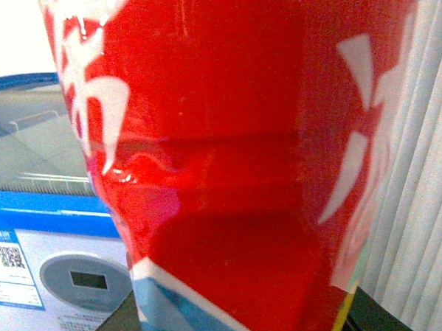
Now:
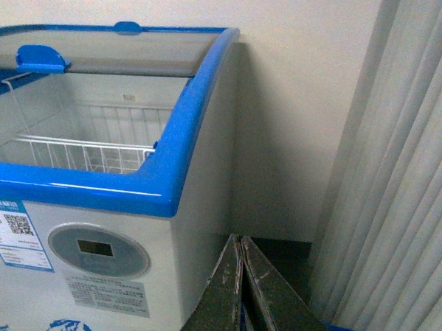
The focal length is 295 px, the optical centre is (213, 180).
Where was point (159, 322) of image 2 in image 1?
out of view
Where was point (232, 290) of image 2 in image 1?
on the gripper
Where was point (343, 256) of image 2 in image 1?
out of view
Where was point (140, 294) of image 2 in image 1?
out of view
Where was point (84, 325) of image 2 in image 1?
out of view
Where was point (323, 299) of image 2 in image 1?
out of view
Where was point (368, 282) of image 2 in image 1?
out of view
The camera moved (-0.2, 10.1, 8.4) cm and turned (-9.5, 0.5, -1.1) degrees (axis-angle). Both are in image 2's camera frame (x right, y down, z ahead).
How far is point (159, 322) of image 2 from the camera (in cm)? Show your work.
Match in image 1: out of view, so can't triangulate
Estimated depth ≈ 34.1 cm
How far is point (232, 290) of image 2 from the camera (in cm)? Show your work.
Match in image 1: it moves with the camera, so can't triangulate
Estimated depth ≈ 7.0 cm
